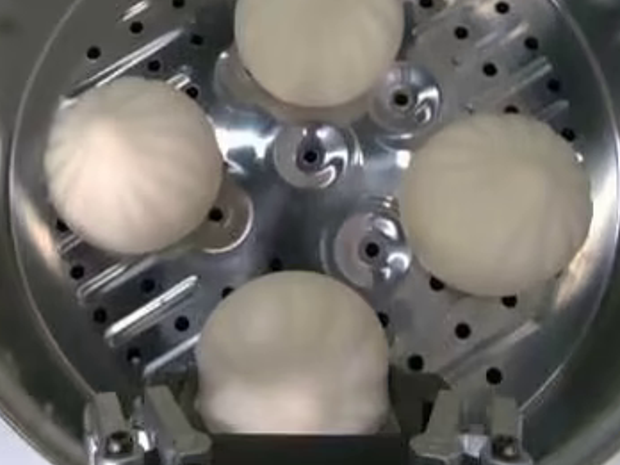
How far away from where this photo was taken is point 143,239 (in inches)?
9.44

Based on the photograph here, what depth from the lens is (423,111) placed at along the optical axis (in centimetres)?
27.7

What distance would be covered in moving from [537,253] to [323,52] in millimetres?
118

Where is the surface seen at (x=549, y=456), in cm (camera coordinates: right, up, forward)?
(7.3, -6.8, 18.2)

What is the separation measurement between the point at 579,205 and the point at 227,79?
16.4cm

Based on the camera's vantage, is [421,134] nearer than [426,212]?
No

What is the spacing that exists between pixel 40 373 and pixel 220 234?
0.10 meters

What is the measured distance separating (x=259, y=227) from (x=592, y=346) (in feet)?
0.47

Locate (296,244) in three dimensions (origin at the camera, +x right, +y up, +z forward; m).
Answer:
(-0.007, -0.006, 0.264)

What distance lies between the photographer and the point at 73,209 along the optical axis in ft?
0.76

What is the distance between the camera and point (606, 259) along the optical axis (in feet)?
0.84

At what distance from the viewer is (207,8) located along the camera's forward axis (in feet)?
0.95

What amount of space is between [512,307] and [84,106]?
0.654 ft

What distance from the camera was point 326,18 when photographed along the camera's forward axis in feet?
0.80

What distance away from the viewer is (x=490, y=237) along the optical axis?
0.22m

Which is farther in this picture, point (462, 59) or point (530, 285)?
point (462, 59)

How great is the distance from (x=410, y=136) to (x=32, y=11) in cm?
18.4

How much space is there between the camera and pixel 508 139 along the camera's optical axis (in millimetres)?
228

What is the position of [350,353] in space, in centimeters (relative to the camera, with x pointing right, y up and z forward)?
(1.5, -4.7, 22.6)

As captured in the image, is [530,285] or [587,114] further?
[587,114]

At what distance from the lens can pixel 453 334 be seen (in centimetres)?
25.6
